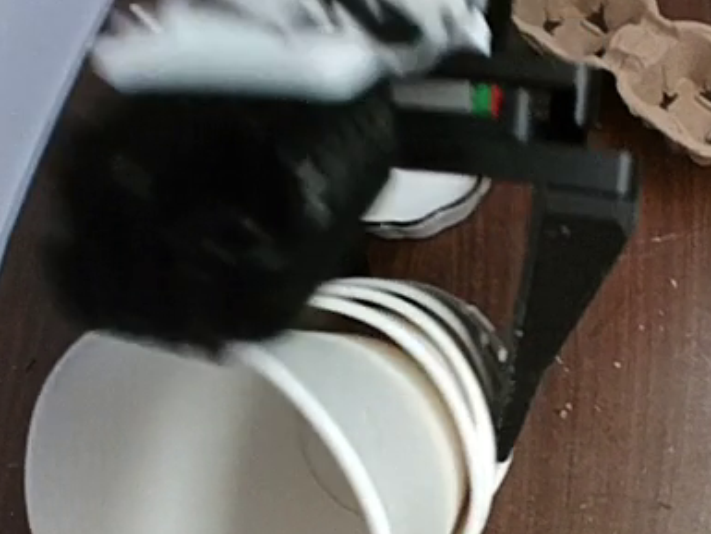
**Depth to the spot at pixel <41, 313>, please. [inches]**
19.6

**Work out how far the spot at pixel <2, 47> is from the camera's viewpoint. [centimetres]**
56.1

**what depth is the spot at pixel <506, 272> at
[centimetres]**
39.0

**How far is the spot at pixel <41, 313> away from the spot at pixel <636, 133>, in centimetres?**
50.1

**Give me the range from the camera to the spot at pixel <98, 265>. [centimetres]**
5.4

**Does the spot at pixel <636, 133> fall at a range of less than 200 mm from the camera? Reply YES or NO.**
NO

